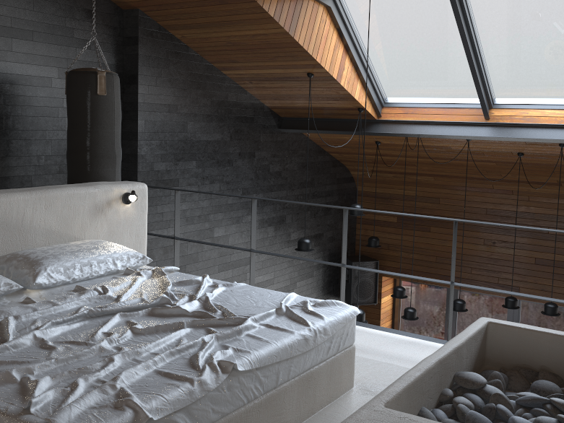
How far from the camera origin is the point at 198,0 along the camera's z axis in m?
5.70

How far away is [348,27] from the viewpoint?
667 centimetres

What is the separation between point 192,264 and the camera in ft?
23.6

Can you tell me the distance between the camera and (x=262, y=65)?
679cm

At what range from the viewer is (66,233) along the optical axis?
4172 millimetres

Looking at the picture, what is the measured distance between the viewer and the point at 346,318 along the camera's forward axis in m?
3.22

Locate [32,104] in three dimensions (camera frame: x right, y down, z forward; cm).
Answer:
(-214, -92, 558)

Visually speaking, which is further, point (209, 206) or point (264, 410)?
point (209, 206)

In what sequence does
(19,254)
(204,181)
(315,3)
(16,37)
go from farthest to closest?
1. (204,181)
2. (315,3)
3. (16,37)
4. (19,254)

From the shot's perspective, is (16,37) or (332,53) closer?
(16,37)

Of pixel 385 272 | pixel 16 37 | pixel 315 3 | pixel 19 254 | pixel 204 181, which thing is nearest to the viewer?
pixel 19 254

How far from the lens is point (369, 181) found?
9973 millimetres

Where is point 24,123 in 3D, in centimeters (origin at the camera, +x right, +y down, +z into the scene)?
(-219, -75, 553)

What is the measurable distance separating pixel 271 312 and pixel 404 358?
63.9 inches

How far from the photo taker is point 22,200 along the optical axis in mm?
3896

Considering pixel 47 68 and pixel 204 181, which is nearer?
pixel 47 68

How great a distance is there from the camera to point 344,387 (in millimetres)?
3275

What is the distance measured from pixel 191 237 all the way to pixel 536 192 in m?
4.67

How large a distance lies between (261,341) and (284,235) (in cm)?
587

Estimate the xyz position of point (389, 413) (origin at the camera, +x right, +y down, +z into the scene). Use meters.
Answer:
(0.37, 0.69, 2.21)

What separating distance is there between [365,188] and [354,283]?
1530mm

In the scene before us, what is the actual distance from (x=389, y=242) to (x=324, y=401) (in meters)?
7.06

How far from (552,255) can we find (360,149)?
300 centimetres
